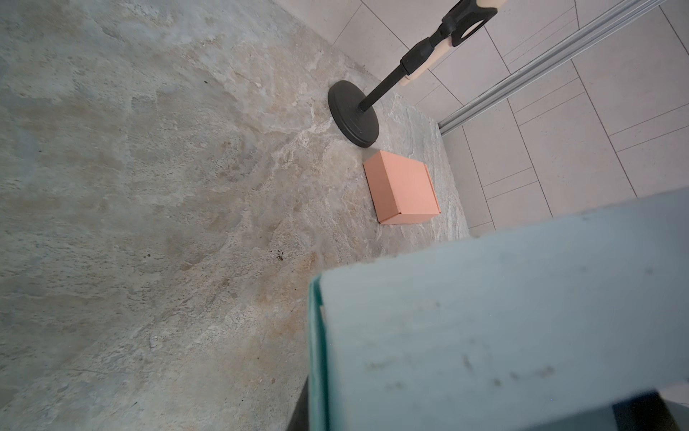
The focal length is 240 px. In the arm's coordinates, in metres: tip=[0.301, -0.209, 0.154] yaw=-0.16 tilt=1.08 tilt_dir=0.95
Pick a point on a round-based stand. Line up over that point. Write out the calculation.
Round-based stand: at (357, 123)
Where the gripper would land: (213, 361)
Gap right in the image ≈ 0.158 m
Gap up in the image ≈ 0.332 m
Image right, in the arm's axes = (cos(yaw), sin(yaw)) = (cos(-0.16), sin(-0.16)) = (0.987, -0.159)
Image up, in the arm's axes = (-sin(yaw), cos(yaw)) = (0.159, 0.987)
Move = gap right * image right + gap up * image up = 0.158 * (0.987, -0.159) + 0.332 * (0.159, 0.987) = (0.209, 0.303) m
New position = tip + move = (0.301, -0.209) + (0.209, 0.303) = (0.510, 0.094) m
Length of the move = sqrt(0.209^2 + 0.303^2) = 0.368 m
Lined up before moving (within 0.02 m)? 0.368 >= 0.02, so no
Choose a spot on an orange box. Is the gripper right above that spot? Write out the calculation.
Orange box: at (403, 193)
Where the gripper would land: (213, 361)
Gap right in the image ≈ 0.234 m
Gap up in the image ≈ 0.220 m
Image right, in the arm's axes = (cos(yaw), sin(yaw)) = (cos(-0.16), sin(-0.16)) = (0.987, -0.159)
Image up, in the arm's axes = (-sin(yaw), cos(yaw)) = (0.159, 0.987)
Move = gap right * image right + gap up * image up = 0.234 * (0.987, -0.159) + 0.220 * (0.159, 0.987) = (0.266, 0.180) m
New position = tip + move = (0.301, -0.209) + (0.266, 0.180) = (0.567, -0.029) m
Length of the move = sqrt(0.266^2 + 0.180^2) = 0.321 m
Lined up (within 0.02 m)? 0.321 >= 0.02, so no
